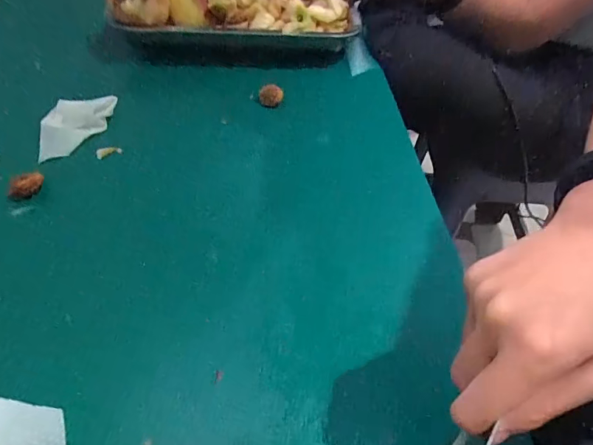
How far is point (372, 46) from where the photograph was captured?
2.240 feet

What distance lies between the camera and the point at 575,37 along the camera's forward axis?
62.9 centimetres

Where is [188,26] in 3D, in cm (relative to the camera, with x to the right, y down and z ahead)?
(-13.8, -25.1, 54.6)

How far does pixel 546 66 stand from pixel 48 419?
772 millimetres

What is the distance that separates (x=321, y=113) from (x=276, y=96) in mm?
60

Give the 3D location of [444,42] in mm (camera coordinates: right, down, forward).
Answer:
(220, -268, 636)

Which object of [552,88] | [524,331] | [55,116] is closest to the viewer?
[524,331]

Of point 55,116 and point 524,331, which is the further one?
point 55,116

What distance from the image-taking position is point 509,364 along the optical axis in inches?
7.01

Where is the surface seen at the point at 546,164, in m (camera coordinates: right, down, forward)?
(0.481, -0.111, 0.823)

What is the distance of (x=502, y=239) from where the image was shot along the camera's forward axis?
4.493ft

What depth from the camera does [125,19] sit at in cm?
53.0

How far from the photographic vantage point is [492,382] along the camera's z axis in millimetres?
181

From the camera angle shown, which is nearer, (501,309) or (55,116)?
(501,309)

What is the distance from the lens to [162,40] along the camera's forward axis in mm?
547

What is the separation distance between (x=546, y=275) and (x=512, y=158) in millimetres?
735

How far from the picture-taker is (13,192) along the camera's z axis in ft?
1.434

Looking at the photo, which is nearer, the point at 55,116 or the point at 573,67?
the point at 55,116

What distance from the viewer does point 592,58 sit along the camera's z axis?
2.190 feet

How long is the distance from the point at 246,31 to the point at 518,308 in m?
0.489

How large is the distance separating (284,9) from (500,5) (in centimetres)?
28.6

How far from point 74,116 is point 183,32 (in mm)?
172

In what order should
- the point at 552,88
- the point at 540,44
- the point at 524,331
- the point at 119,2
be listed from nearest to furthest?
the point at 524,331
the point at 119,2
the point at 540,44
the point at 552,88
